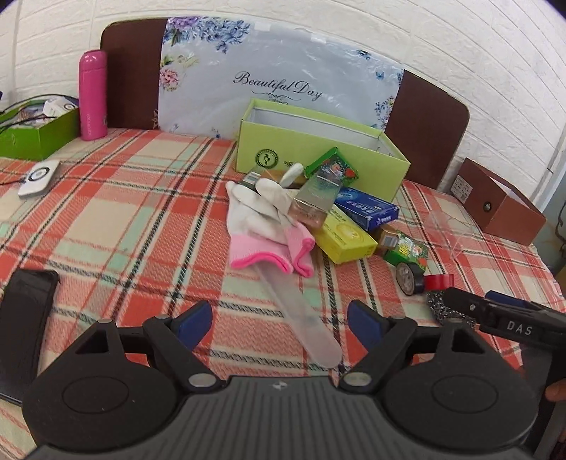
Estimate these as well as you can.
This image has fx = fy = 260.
> What's the range from the camera to the spot at (x=476, y=113)? Use a full sentence.
Looking through the camera, the spot at (x=476, y=113) is about 46.1 cm away.
> For this image, determine the depth of the spot at (x=462, y=331). Use a full sentence.
The spot at (x=462, y=331) appears at a camera distance of 7.6 cm.
> camera to the spot at (x=433, y=124) distance pls
Use a full sentence.
The distance from the camera to the spot at (x=433, y=124) comes out to 47.8 cm.
> Can you tell how far the spot at (x=414, y=280) is from the camera? Use a full sentence.
In this image, the depth of the spot at (x=414, y=280) is roughly 28.0 cm.
> The spot at (x=205, y=385) and the spot at (x=246, y=40): which one is nearer to the camera? Use a full sentence.
Looking at the spot at (x=205, y=385) and the spot at (x=246, y=40), the camera sits closer to the spot at (x=205, y=385).
> Tell me how far into the scene the spot at (x=318, y=93) sits, measured from the camera. Use a full sentence.
The estimated depth of the spot at (x=318, y=93) from the camera is 45.2 cm.
